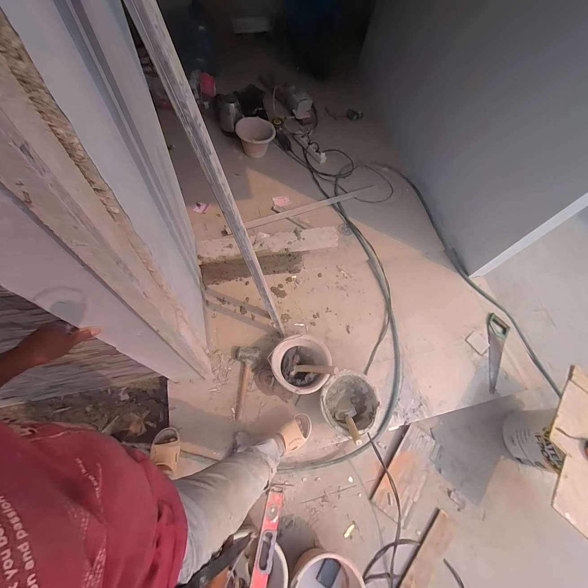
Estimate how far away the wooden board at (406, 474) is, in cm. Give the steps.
Edge pixels: (425, 431), (385, 514)
Physical size ≈ 42.4 cm
Size in pixels = √((425 - 385)² + (514 - 431)²) = 92 px
Focal length ≈ 270 px
Depth = focal length × physical size / size in pixels = 270 × 42.4 / 92 = 124.4 cm
